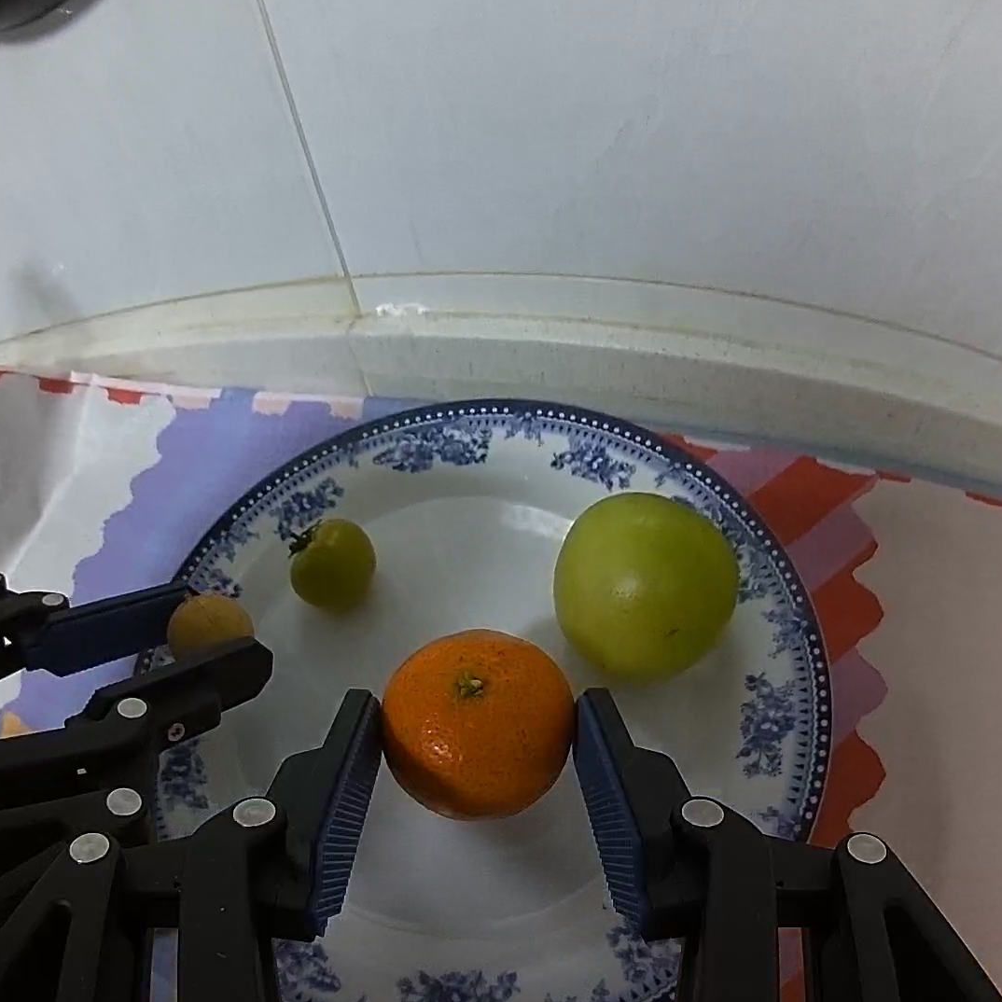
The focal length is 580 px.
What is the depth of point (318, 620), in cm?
18.6
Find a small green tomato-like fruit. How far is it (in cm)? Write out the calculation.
Pixel: (334, 563)
Edge pixels: (333, 518), (333, 613)
Size in the image = 613 - 518 = 95 px
True size ≈ 3.1 cm
Distance = focal length × true size / size in the image = 580 × 3.1 / 95 = 18.9 cm
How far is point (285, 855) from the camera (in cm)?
7.0
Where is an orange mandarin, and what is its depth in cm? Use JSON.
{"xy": [479, 724], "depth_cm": 10.2}
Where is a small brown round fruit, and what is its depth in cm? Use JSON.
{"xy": [208, 621], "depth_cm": 15.0}
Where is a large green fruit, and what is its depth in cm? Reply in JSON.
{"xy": [647, 586], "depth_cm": 13.0}
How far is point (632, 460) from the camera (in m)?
0.194
